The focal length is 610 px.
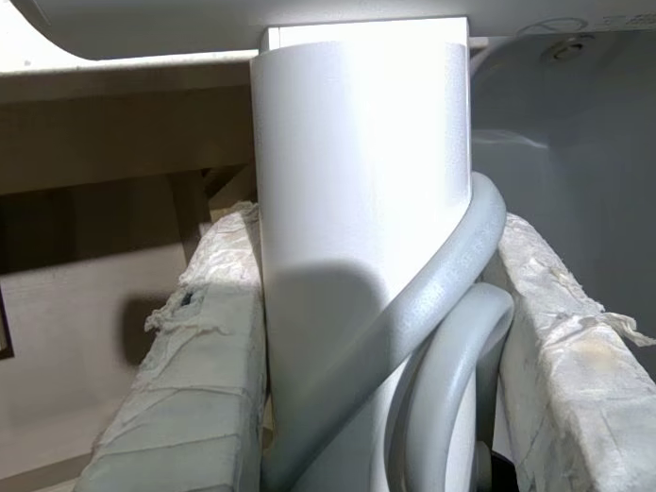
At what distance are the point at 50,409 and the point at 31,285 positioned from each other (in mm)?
167

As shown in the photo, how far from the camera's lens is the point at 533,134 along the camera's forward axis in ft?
3.852

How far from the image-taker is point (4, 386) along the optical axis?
0.781 meters

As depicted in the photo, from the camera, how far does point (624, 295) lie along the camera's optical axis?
114.8 centimetres

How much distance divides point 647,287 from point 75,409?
98.9 centimetres

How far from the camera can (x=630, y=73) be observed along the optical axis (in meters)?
0.980

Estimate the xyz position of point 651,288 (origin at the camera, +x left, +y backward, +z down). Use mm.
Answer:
(-596, -1109, 78)

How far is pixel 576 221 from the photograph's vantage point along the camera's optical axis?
3.881ft

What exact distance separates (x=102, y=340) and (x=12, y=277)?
14.4 cm

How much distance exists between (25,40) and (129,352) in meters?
0.618

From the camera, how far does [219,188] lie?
2.677 feet

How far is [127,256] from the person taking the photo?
2.857 feet

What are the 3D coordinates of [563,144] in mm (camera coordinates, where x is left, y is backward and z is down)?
(-451, -1166, -195)

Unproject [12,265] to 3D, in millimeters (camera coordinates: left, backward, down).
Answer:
(421, -808, 27)

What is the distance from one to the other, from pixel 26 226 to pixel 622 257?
3.318 ft

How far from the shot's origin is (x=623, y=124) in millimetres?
1063

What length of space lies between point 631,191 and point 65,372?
0.987 meters

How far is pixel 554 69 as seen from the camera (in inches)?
37.69
